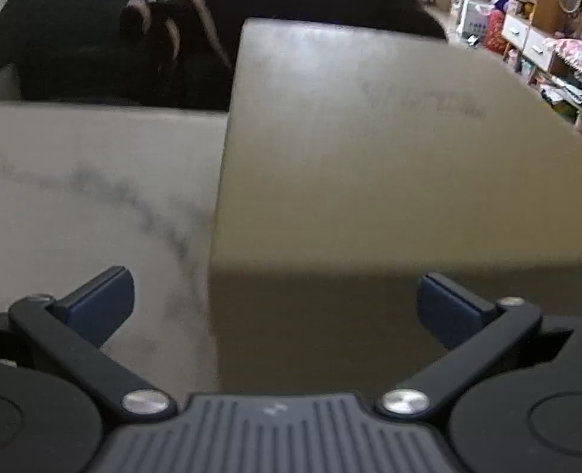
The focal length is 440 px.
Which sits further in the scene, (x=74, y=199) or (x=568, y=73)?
(x=568, y=73)

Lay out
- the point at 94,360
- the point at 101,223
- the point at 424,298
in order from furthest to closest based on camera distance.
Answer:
1. the point at 101,223
2. the point at 424,298
3. the point at 94,360

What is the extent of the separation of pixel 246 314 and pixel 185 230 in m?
0.180

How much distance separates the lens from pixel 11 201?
319mm

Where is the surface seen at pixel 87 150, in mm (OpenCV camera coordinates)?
(-194, -77, 384)

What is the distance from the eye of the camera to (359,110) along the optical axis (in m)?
0.233

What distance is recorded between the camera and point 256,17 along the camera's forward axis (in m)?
0.809

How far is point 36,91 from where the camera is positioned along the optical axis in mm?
1029

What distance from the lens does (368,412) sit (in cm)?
6.5

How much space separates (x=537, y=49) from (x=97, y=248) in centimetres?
306.6

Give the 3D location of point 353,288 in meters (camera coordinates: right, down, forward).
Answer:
(0.022, 0.019, 0.158)

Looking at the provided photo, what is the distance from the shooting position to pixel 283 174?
18.5 centimetres

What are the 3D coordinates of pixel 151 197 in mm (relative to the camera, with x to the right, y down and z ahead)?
(-114, -30, 349)

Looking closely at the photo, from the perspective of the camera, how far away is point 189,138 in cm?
41.7

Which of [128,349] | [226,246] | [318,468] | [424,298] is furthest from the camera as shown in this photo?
[128,349]

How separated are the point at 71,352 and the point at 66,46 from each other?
109.2 cm

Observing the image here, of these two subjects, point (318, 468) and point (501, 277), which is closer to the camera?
point (318, 468)

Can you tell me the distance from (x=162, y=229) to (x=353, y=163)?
0.180 metres

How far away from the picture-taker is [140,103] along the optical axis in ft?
3.398

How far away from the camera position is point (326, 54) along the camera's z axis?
0.285 metres

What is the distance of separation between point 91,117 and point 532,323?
0.453 metres

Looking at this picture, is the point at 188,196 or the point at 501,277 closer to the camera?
the point at 501,277

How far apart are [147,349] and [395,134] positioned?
0.608 feet
